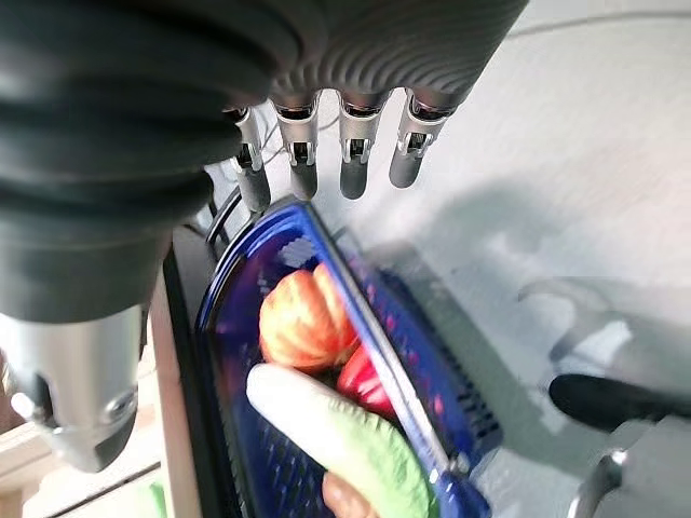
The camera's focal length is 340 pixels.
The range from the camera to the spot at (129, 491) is 20 inches.
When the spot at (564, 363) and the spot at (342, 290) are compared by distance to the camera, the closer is the spot at (342, 290).
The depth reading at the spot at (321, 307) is 19 inches.
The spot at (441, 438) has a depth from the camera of 11 inches.
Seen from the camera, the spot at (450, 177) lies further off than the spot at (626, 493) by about 20 inches.
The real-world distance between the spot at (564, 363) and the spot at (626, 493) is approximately 14 inches.
